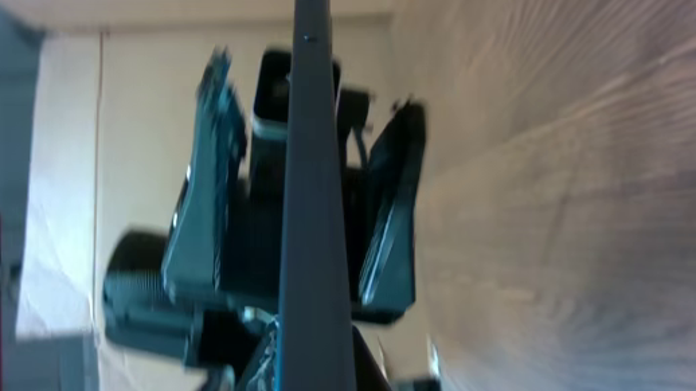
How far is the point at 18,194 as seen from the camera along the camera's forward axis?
230.3cm

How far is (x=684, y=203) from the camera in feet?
0.882

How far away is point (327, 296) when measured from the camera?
70mm

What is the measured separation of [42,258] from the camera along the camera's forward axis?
2.640 feet

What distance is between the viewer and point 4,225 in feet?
7.394

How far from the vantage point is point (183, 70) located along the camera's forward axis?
35.32 inches

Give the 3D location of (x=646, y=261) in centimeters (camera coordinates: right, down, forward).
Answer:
(20.1, 4.4, 30.3)

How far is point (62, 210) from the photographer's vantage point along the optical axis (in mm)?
825

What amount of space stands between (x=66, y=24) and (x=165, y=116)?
0.275 m

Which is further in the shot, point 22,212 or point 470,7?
point 22,212

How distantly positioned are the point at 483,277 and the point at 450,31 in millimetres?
338

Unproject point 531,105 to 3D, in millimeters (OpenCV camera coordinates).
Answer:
(175, -86, 424)

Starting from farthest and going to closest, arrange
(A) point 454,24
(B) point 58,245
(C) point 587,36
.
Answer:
(B) point 58,245 > (A) point 454,24 > (C) point 587,36

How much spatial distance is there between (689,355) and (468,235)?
35.5 cm

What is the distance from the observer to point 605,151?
13.03 inches

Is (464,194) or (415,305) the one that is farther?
(415,305)

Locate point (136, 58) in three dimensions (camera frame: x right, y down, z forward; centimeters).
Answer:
(-44.6, -28.9, 88.8)

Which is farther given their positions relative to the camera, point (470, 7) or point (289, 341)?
point (470, 7)

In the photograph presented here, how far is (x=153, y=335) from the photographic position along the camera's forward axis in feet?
0.778

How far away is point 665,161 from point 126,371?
86.8 cm

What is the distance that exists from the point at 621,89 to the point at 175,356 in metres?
0.336

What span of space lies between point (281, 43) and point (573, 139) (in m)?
0.712

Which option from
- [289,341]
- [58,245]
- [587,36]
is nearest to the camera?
[289,341]
